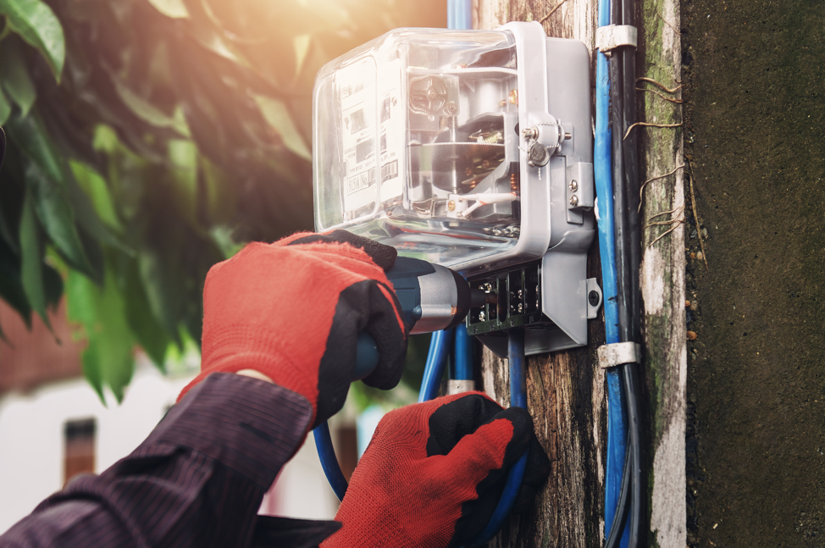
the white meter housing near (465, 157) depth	23 inches
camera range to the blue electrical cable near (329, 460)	26 inches
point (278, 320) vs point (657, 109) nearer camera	point (278, 320)
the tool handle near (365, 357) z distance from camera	19 inches
